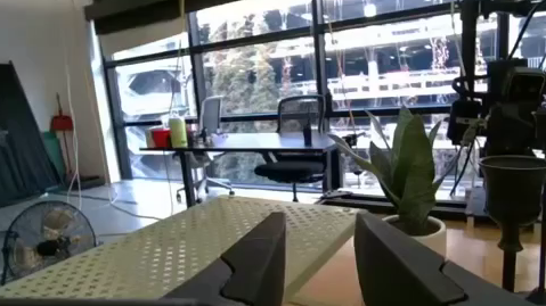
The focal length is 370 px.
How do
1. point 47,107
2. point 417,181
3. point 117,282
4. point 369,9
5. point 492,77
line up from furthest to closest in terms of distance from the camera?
point 47,107, point 369,9, point 492,77, point 417,181, point 117,282

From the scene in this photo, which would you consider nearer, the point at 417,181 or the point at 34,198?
the point at 417,181

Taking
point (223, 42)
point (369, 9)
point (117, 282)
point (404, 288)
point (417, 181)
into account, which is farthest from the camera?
point (223, 42)

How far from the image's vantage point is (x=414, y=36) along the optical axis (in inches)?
127.01

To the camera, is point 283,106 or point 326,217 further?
point 283,106

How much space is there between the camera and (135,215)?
3705 millimetres

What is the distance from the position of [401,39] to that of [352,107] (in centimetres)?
75.5

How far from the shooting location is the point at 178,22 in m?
4.392

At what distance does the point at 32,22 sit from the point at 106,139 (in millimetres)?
1617

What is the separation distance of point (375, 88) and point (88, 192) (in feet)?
12.195

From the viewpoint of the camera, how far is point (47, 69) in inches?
186.26

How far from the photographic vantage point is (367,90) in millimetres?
3510

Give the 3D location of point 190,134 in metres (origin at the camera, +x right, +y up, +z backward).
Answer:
(-0.623, 0.137, -2.847)

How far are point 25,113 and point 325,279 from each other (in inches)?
198.47

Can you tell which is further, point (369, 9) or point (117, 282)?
point (369, 9)

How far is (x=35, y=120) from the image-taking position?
4.631 metres

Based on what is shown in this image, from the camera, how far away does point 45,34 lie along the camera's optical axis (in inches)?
184.55

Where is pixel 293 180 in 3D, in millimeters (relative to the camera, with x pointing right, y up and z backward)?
(162, -214, -2858)

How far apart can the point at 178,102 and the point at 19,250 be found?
8.861ft

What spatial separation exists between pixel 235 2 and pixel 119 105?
223.9 centimetres

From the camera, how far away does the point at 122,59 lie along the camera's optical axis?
4.953 meters

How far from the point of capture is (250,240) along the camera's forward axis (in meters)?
0.084

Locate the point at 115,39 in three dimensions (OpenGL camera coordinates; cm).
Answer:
(-204.2, 148.0, -489.3)
